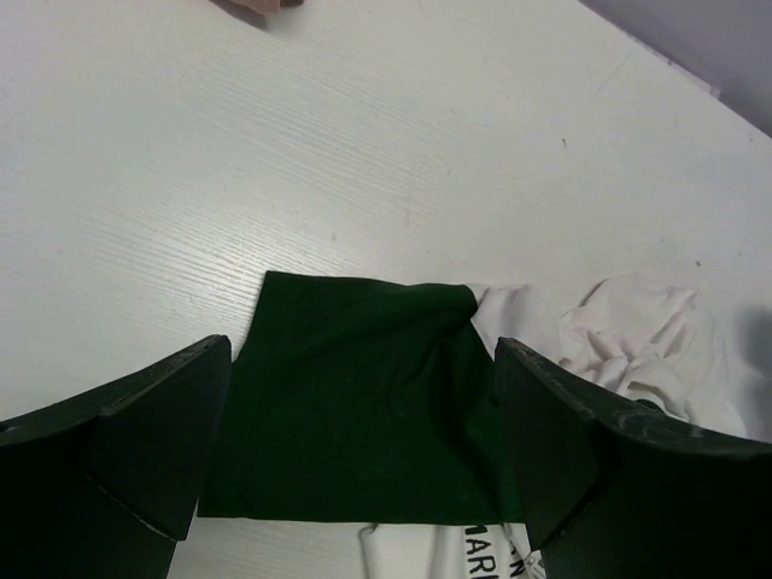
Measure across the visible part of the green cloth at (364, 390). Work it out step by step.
Real span ≈ 17.0 cm
Opposite edges: (359, 521), (369, 280)
Span in the image = sqrt((369 - 359)^2 + (521 - 280)^2) = 241 px
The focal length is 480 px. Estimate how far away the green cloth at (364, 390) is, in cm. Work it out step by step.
Distance = focal length * real span / span in the image = 480 * 17.0 / 241 = 33.9 cm
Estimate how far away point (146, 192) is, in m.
0.314
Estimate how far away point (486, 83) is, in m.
0.433
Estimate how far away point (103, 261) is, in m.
0.298
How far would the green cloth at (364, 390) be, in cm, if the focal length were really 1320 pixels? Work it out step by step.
Distance = focal length * real span / span in the image = 1320 * 17.0 / 241 = 93.1 cm
